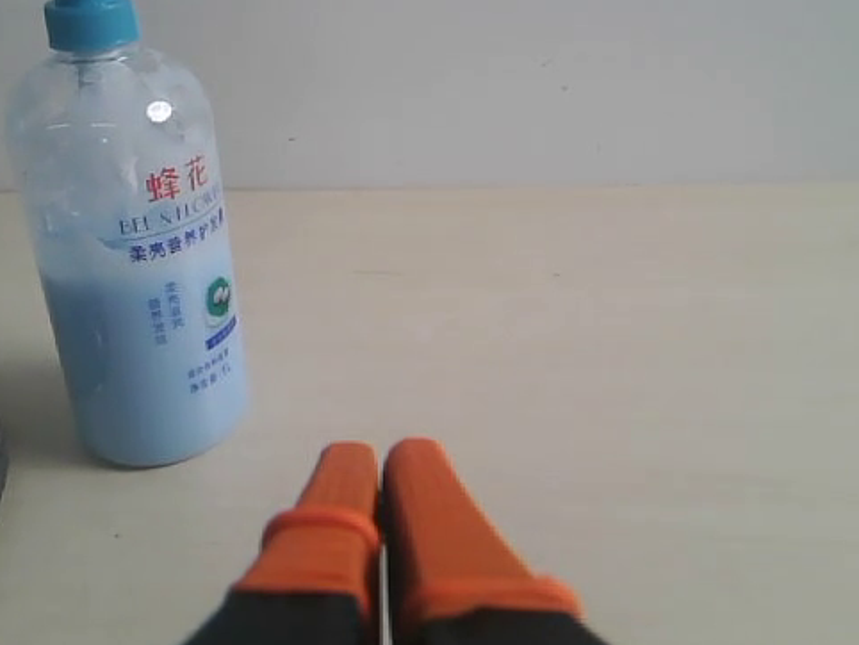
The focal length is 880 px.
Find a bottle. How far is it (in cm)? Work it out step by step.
Position in the image: (111, 138)
Edge pixels: (17, 182), (212, 133)
Apparent size = √((212 − 17)² + (182 − 133)²) = 201 px
Real size ≈ 8.1 cm
Depth = focal length × real size ÷ apparent size = 880 × 8.1 ÷ 201 = 35.5 cm
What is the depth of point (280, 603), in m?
0.078
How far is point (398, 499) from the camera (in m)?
0.100
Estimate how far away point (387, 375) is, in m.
0.474
